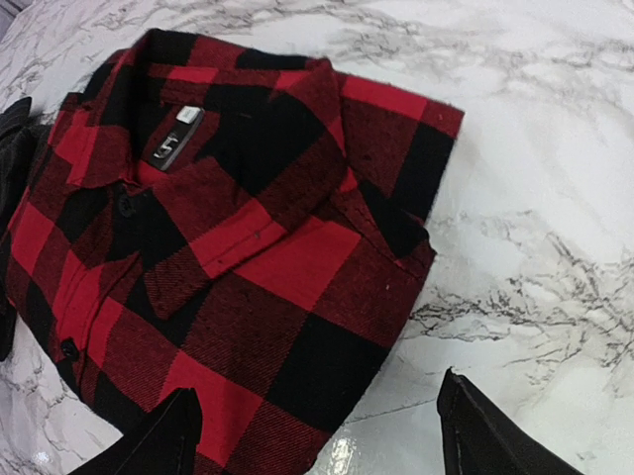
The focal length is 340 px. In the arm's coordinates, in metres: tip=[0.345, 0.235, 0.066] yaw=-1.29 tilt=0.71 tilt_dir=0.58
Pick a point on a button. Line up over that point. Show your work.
Button: pixel (69, 350)
Spot straight below the gripper: (327, 392)
Gap right in the image ≈ -0.132 m
Gap up in the image ≈ 0.004 m
Image right, in the arm's axes = (cos(yaw), sin(yaw)) = (cos(-1.29), sin(-1.29)) = (0.277, -0.961)
Image up, in the arm's axes = (-sin(yaw), cos(yaw)) = (0.961, 0.277)
Move = gap right × image right + gap up × image up = -0.132 × (0.277, -0.961) + 0.004 × (0.961, 0.277) = (-0.033, 0.128) m
New position = tip + move = (0.345, 0.235) + (-0.033, 0.128) = (0.312, 0.363) m
Length of the move = √((-0.033)² + 0.128²) = 0.132 m
Lined up already (within 0.02 m)? 0.132 ≥ 0.02, so no
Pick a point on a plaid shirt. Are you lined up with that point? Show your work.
Plaid shirt: pixel (250, 274)
Spot straight below the gripper: (327, 392)
Gap right in the image ≈ -0.028 m
Gap up in the image ≈ 0.043 m
Image right, in the arm's axes = (cos(yaw), sin(yaw)) = (cos(-1.29), sin(-1.29)) = (0.277, -0.961)
Image up, in the arm's axes = (-sin(yaw), cos(yaw)) = (0.961, 0.277)
Move = gap right × image right + gap up × image up = -0.028 × (0.277, -0.961) + 0.043 × (0.961, 0.277) = (0.034, 0.039) m
New position = tip + move = (0.345, 0.235) + (0.034, 0.039) = (0.379, 0.274) m
Length of the move = √(0.034² + 0.039²) = 0.052 m
Lined up (within 0.02 m)? 0.052 ≥ 0.02, so no
